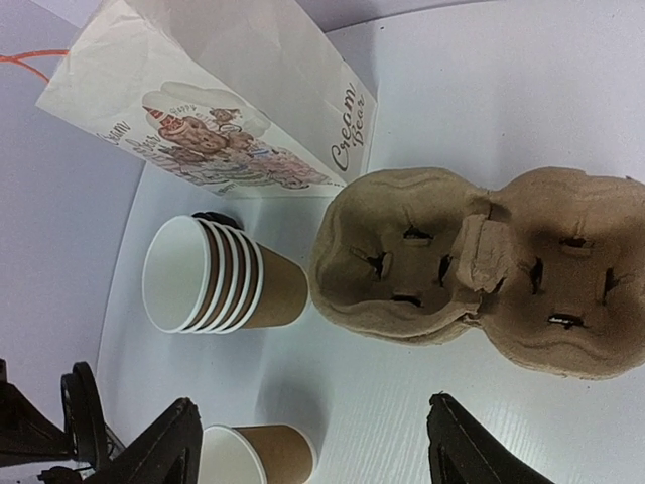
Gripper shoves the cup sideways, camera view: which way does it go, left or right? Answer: left
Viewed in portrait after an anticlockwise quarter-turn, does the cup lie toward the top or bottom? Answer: bottom
